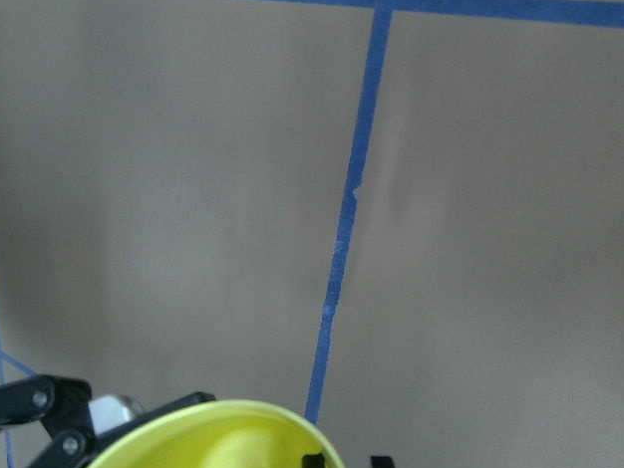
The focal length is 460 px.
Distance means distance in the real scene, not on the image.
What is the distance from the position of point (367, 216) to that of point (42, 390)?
18.3cm

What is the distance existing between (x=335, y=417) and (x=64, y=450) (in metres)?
0.199

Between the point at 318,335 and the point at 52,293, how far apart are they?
0.971 feet

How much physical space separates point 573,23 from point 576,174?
6.8 cm

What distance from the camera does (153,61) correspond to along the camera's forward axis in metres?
0.321

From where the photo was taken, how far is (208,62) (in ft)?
0.982

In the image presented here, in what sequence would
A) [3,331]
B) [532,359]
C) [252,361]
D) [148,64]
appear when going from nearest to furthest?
[532,359]
[148,64]
[252,361]
[3,331]

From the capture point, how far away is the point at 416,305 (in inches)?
10.82

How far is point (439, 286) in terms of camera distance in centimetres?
26.5

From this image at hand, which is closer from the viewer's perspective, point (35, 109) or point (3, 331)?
point (35, 109)

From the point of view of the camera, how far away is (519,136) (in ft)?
0.745

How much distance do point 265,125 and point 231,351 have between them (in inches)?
6.89

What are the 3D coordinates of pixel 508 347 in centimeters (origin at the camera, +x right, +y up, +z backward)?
(10.9, -6.3, -25.5)

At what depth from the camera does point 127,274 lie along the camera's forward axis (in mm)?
392

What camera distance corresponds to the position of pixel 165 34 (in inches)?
12.21

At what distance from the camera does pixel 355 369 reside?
0.307m

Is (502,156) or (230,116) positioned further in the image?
(230,116)

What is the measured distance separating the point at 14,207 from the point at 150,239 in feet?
0.592

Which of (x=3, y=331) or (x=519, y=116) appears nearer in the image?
(x=519, y=116)

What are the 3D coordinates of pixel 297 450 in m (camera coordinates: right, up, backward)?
(-0.005, -0.080, -0.170)

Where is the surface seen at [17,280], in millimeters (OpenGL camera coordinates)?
(-307, -48, -478)

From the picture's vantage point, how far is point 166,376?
1.317ft

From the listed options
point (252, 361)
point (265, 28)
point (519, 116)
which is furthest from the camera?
point (252, 361)
